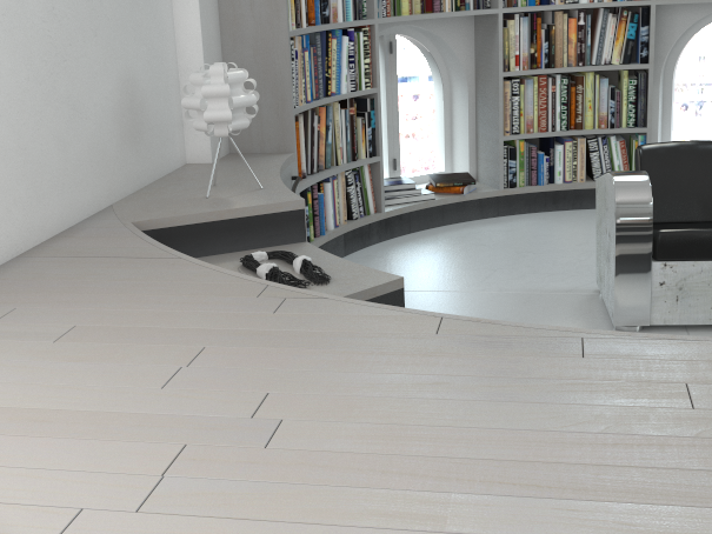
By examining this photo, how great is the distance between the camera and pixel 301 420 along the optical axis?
2084 mm

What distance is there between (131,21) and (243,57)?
0.85 meters

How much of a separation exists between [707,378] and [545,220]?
432 cm

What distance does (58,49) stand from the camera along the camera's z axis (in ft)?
12.2

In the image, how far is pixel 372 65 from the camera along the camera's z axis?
5894mm

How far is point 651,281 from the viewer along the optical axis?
442 centimetres

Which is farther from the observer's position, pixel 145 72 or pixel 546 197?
pixel 546 197

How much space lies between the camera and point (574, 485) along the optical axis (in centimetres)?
178

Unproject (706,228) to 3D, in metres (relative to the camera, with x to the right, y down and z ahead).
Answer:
(1.46, -0.16, 4.38)

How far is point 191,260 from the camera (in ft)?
10.8

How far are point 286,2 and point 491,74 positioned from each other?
190 centimetres

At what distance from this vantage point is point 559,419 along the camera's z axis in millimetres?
2041

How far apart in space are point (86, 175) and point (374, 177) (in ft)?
7.94

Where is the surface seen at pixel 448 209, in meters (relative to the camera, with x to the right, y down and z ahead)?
(0.57, -0.35, 6.45)

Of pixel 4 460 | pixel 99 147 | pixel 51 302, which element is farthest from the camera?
pixel 99 147

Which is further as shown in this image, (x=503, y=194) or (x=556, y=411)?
(x=503, y=194)

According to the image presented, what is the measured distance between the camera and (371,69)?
19.3 feet

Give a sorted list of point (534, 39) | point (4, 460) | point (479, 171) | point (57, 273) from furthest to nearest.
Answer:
point (479, 171), point (534, 39), point (57, 273), point (4, 460)

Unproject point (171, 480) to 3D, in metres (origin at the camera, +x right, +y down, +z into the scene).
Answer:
(-0.33, 0.38, 1.86)

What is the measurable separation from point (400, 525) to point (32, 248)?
2246mm

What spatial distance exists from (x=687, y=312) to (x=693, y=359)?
2223 mm

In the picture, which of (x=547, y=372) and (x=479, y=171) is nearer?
(x=547, y=372)

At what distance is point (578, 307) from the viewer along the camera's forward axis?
484cm
